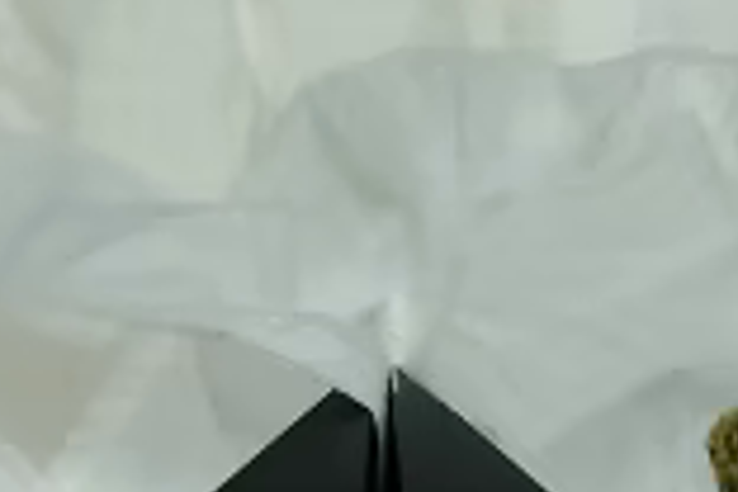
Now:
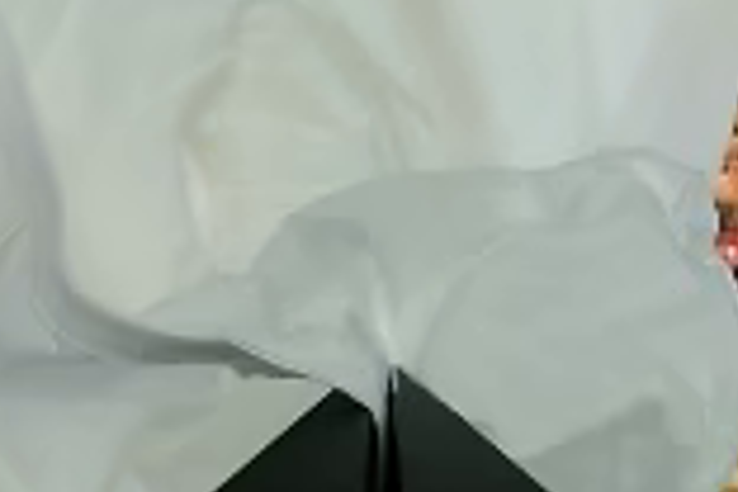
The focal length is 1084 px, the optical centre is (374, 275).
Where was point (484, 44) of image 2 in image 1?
out of view
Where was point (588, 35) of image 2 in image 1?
out of view
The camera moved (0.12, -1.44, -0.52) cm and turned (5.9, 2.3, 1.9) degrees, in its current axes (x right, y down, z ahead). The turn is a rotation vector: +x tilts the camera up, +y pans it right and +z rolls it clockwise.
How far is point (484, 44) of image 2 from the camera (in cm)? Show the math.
Match in image 1: out of view, so can't triangulate
Depth ≈ 41.1 cm
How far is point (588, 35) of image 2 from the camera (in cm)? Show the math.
Match in image 1: out of view, so can't triangulate
Depth ≈ 41.6 cm
